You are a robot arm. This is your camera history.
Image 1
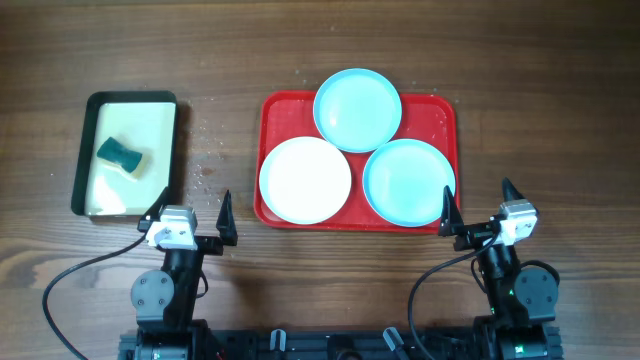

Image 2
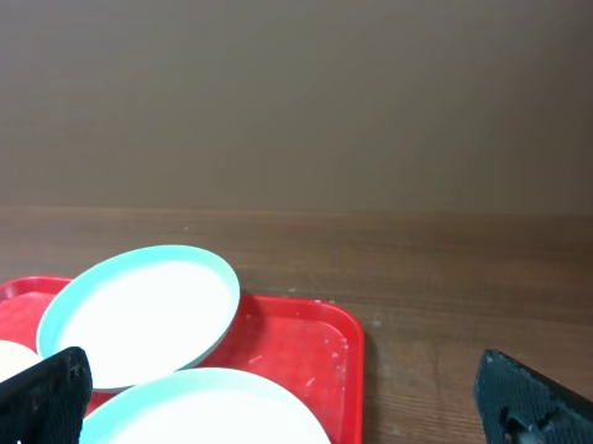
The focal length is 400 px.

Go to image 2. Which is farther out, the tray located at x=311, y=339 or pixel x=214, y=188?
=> pixel x=214, y=188
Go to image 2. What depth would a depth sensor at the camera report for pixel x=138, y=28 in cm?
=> 53.8 centimeters
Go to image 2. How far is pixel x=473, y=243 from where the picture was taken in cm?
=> 53.0 centimeters
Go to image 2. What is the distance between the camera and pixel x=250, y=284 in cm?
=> 45.8 centimeters
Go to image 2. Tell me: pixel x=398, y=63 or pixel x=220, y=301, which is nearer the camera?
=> pixel x=220, y=301
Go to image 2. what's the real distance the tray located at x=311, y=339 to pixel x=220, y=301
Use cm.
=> 10.1 centimeters
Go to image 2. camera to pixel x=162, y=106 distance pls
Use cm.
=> 58.4 centimeters
